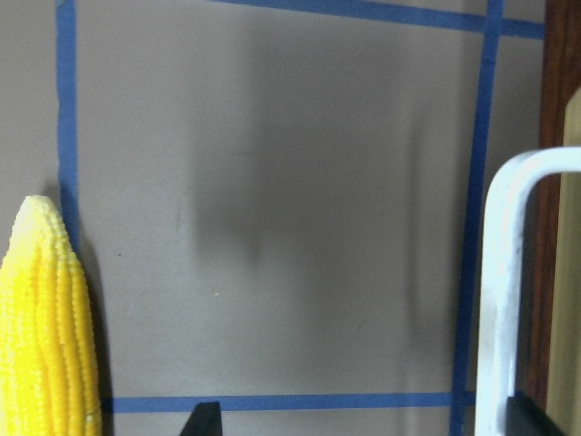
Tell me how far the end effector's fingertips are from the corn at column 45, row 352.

16.3 centimetres

